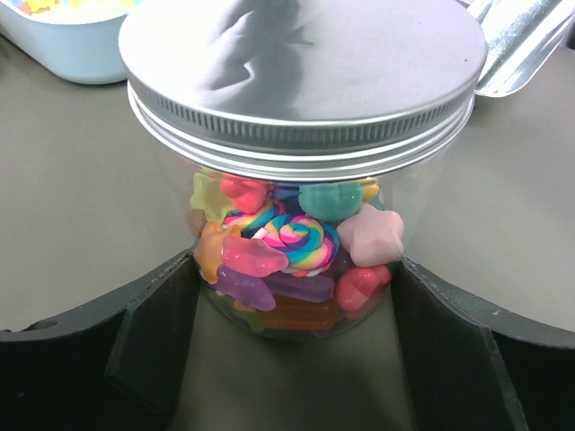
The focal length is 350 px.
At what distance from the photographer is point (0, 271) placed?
0.474 ft

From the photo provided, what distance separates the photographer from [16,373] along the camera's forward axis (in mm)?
53

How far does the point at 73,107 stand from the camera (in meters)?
0.203

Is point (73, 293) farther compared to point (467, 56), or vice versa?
point (73, 293)

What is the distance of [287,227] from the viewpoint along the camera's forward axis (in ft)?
0.307

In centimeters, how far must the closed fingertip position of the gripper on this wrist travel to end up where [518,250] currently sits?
9.9

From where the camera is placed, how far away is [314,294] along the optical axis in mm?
111

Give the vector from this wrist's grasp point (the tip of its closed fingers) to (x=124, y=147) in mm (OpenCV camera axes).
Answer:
(-91, -56, 37)

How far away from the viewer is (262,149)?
7.1cm

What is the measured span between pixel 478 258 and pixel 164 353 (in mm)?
129

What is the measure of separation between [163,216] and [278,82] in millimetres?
108

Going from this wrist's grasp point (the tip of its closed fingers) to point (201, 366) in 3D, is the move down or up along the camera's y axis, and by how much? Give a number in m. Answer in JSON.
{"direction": "down", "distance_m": 0.037}

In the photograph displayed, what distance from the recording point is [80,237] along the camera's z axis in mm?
130

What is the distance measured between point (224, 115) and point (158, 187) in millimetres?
116

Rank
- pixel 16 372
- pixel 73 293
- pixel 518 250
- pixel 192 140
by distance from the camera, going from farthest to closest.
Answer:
pixel 518 250, pixel 73 293, pixel 192 140, pixel 16 372

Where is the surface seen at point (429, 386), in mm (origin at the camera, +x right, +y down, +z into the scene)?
(40, 50, 102)

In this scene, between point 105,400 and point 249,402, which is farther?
point 249,402

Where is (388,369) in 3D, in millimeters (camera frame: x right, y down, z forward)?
(36, 57, 129)

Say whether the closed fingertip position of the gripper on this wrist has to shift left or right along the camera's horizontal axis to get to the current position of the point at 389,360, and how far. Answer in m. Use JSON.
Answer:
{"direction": "right", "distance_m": 0.036}

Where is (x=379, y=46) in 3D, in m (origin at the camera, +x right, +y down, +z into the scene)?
(0.021, -0.040, 0.082)

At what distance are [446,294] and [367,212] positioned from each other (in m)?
0.031

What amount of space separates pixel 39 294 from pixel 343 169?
0.137 metres

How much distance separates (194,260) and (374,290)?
2.72 inches

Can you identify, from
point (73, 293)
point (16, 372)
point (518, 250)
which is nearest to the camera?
point (16, 372)

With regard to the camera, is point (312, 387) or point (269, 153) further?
point (312, 387)

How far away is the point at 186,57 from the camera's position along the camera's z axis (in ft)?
0.259

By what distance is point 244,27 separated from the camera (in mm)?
87
